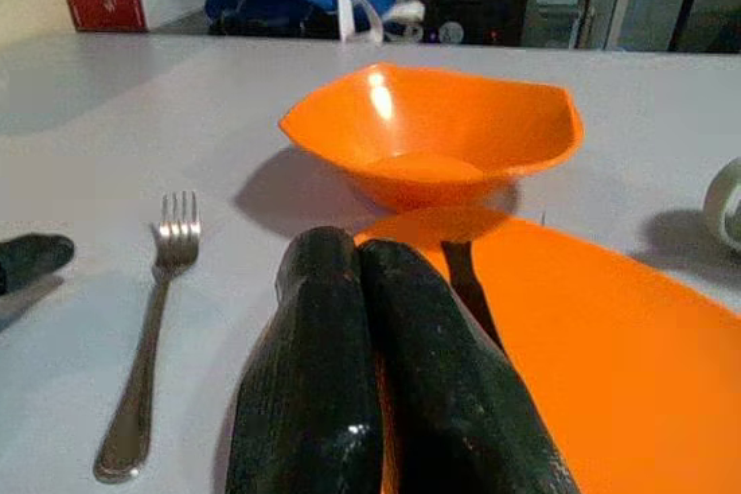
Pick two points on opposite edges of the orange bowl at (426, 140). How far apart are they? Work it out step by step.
True span ≈ 17.1 cm
Edges: (280, 123), (570, 157)
Apparent span = sqrt((570 - 280)^2 + (157 - 123)^2) = 292 px
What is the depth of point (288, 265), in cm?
8.6
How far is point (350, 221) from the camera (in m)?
0.35
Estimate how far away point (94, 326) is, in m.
0.28
